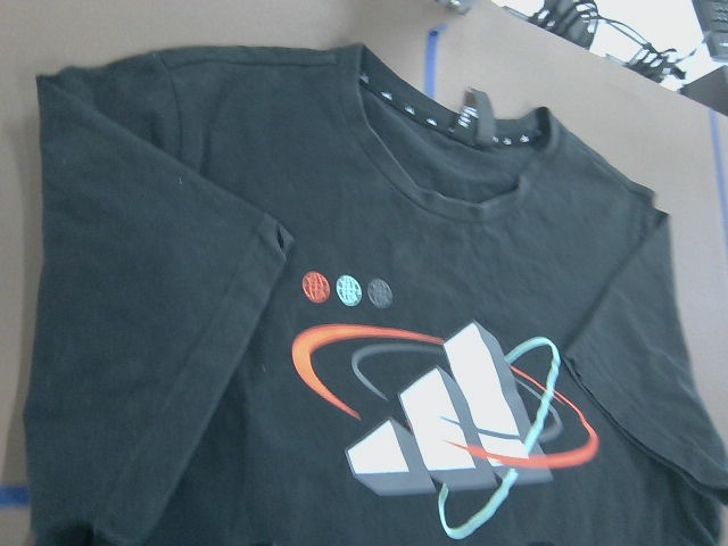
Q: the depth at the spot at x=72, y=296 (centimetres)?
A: 27.0 centimetres
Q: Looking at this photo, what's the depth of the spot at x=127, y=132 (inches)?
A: 11.7 inches
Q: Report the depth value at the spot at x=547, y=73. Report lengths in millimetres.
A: 494 millimetres
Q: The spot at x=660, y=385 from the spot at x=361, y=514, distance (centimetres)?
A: 29.2 centimetres
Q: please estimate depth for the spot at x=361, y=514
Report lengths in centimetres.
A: 31.7 centimetres
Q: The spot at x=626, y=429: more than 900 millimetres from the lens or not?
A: Nope
